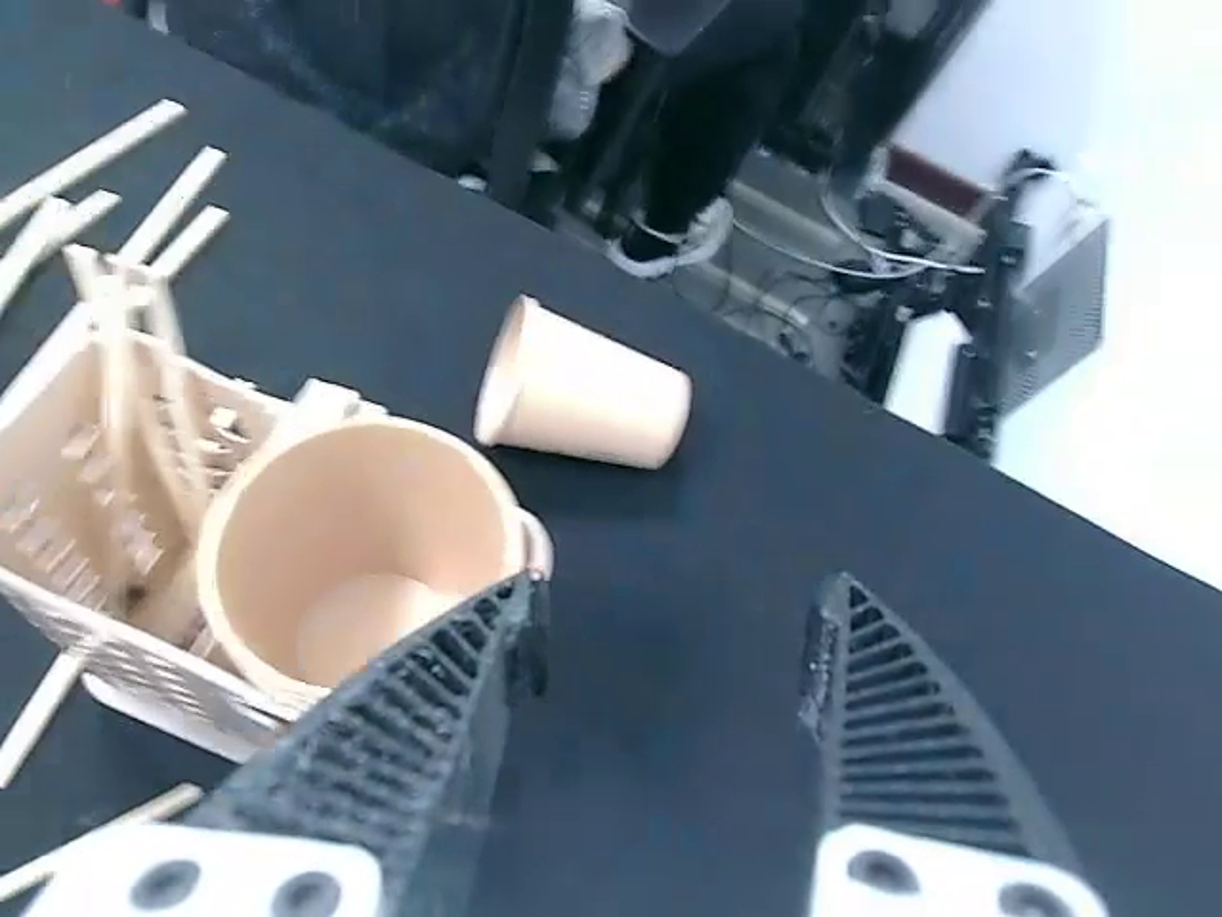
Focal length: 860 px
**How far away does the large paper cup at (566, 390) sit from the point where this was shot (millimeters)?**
The large paper cup at (566, 390) sits about 405 mm away.

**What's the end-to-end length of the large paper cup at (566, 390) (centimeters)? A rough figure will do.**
Probably 10 cm.

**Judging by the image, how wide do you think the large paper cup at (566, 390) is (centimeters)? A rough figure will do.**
Around 6 cm, I'd say.

